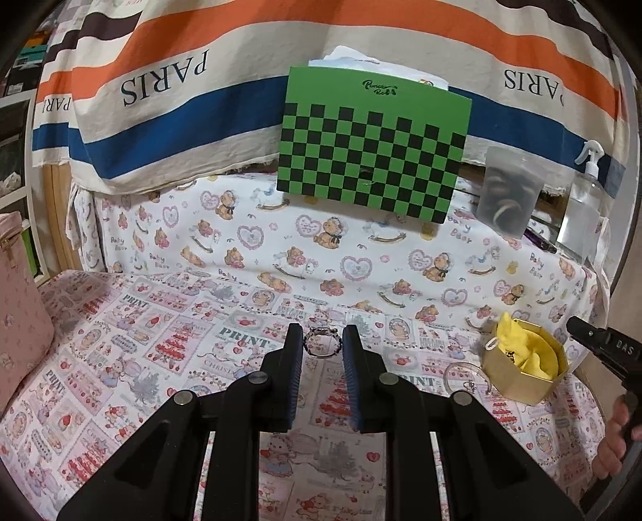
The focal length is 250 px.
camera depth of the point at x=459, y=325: 30.0 centimetres
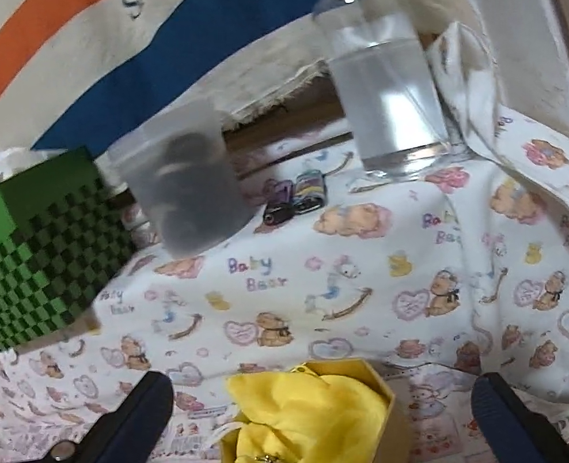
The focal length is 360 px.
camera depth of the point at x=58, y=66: 27.5 centimetres
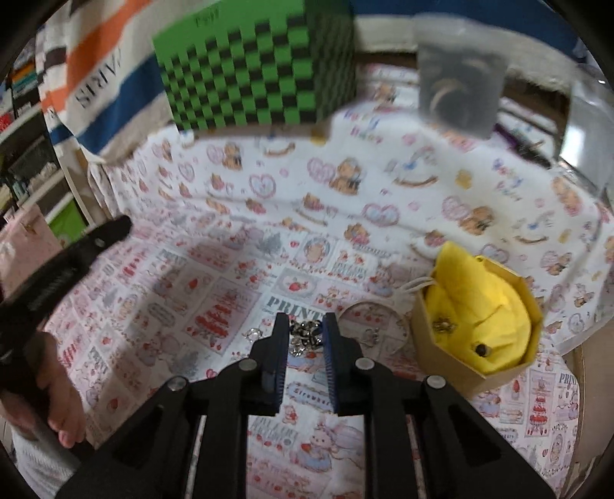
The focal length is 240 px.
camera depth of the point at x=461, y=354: 12.1 centimetres
